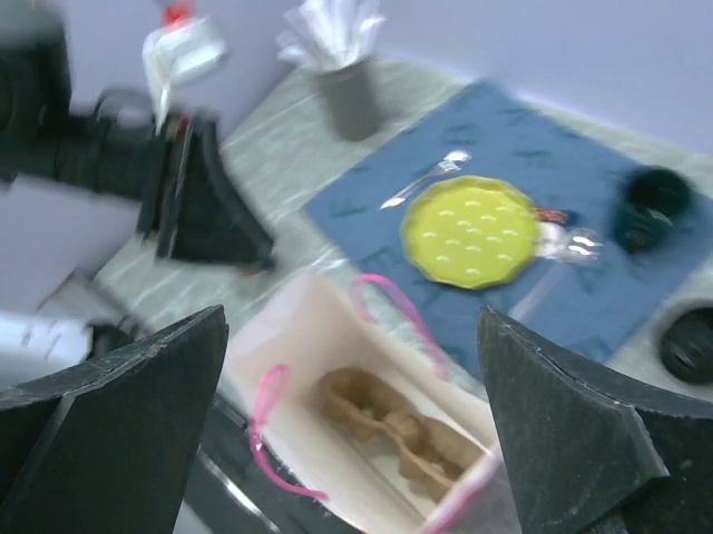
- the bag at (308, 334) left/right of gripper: Left.
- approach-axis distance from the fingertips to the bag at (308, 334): 5.9 in.
